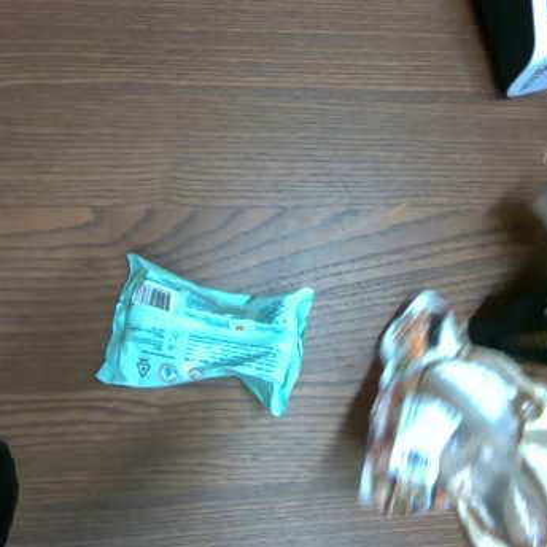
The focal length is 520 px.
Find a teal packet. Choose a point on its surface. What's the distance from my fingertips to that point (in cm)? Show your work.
Where the fingertips would meet: pixel (276, 470), depth: about 9.5 cm
Teal packet: pixel (194, 333), depth: about 32.6 cm
Forward = object depth - fingertip depth = 32.6 - 9.5 = 23.1 cm
Right of the fingertips: about -5.4 cm
Down from the fingertips: about -0.5 cm
Total distance = sqrt(forward^2 + right^2 + down^2) = sqrt(23.1^2 + (-5.4)^2 + (-0.5)^2) = 23.7 cm
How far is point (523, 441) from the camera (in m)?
0.373
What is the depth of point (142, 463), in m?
0.344
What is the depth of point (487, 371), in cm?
36.6
